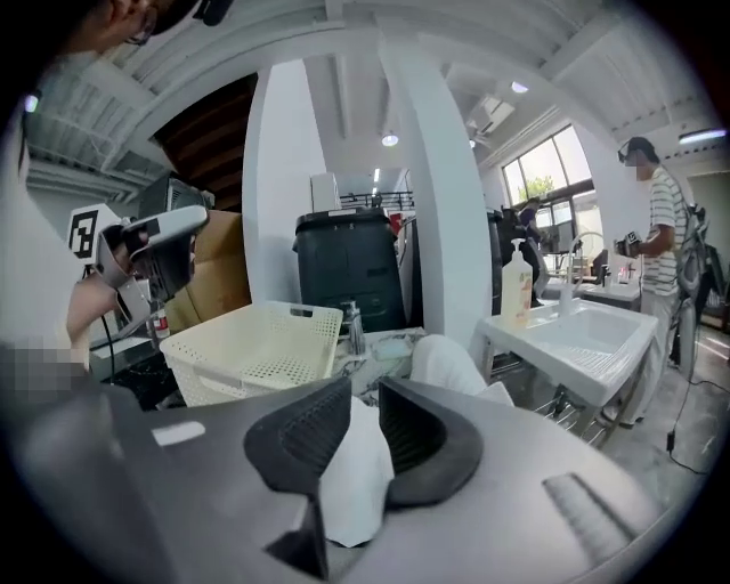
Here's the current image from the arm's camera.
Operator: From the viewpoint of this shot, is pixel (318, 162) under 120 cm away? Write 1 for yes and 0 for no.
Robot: 0
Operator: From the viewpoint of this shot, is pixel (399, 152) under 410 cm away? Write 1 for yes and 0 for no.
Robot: 0
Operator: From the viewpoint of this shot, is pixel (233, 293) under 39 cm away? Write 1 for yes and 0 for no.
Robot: 0
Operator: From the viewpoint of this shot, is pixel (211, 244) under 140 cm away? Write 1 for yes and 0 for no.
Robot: 1
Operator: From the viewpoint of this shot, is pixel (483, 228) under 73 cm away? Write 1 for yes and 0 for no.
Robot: 1
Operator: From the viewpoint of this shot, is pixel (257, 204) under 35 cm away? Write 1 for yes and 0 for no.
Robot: 0
